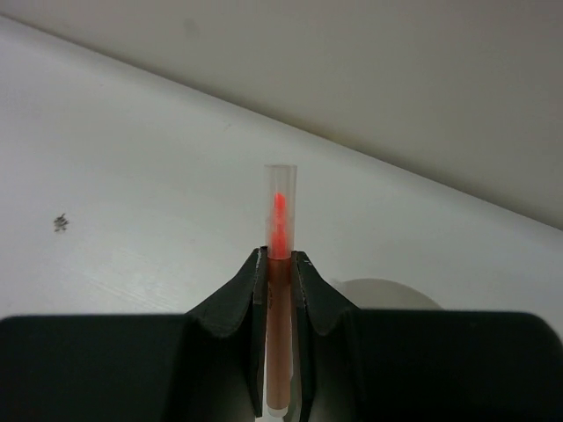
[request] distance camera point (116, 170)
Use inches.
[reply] Point (116, 170) sits about 16.2 inches away.
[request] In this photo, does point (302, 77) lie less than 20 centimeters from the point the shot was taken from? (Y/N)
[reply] N.
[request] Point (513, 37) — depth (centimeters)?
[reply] Estimated at 30.5 centimeters.
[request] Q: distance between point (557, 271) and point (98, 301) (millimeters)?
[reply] Close to 504 millimeters.
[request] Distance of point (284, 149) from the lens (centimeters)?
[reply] Estimated at 46.0 centimeters.
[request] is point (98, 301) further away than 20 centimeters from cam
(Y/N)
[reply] Y.
